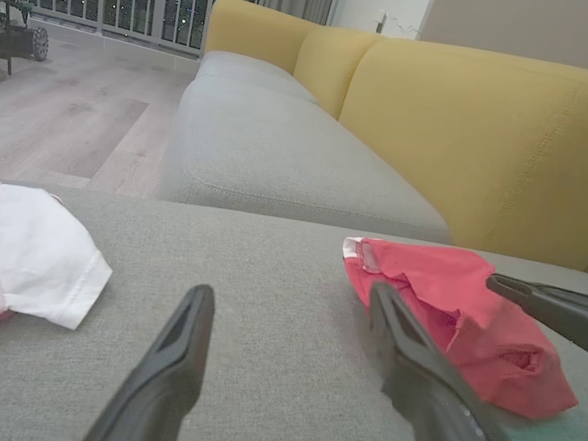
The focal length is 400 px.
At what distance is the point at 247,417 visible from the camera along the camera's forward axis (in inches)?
8.96

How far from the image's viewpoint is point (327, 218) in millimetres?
692

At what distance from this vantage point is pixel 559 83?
0.710 meters

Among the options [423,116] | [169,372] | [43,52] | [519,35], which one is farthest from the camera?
[43,52]

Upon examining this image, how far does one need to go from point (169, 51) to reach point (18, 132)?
92.92 inches

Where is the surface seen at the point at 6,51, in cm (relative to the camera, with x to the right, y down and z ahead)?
(-159.1, -93.8, 212.6)

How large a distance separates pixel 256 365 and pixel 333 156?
2.167 feet

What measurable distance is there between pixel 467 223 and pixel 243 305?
2.064 ft

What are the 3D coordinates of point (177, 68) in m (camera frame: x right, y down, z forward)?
(-0.972, -1.257, 3.282)

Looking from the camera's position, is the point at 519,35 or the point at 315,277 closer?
the point at 315,277

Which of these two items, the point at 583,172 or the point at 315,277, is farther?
the point at 583,172

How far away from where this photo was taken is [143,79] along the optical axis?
8.889 feet

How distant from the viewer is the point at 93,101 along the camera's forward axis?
197.9cm

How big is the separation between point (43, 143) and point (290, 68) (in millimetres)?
1662

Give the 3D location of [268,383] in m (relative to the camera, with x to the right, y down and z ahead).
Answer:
(-0.016, 0.105, 0.251)

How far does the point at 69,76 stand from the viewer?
7.424 ft

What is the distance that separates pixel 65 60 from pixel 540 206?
2894 mm

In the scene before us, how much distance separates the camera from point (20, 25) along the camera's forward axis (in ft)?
7.538

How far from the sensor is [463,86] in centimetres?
92.3

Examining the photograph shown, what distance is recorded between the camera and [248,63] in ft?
7.109

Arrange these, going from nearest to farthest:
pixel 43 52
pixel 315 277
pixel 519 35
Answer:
pixel 315 277, pixel 519 35, pixel 43 52

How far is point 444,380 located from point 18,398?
226 mm

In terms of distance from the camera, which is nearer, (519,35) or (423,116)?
(423,116)
